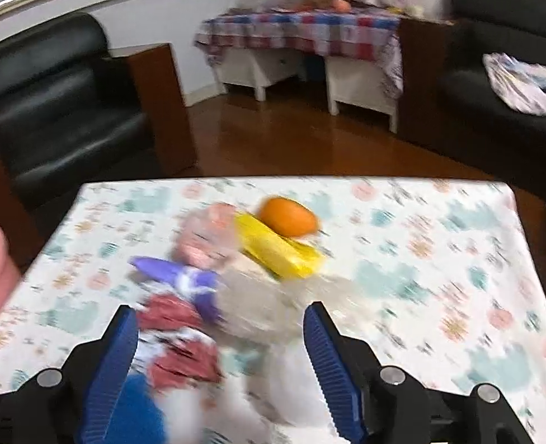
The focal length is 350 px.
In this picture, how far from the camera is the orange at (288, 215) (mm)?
Seen from the camera, the orange at (288, 215) lies at a depth of 306 millimeters.
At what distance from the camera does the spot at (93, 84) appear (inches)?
The distance between the lens and the spot at (93, 84) is 51.8 inches.
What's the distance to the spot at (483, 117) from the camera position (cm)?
The camera sees the spot at (483, 117) at a depth of 101.4 centimeters.
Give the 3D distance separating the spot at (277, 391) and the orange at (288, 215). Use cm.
The orange at (288, 215) lies at a distance from the spot at (277, 391) of about 16.3 centimeters.
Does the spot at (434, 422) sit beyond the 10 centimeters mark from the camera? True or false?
False
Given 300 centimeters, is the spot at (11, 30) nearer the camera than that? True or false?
True
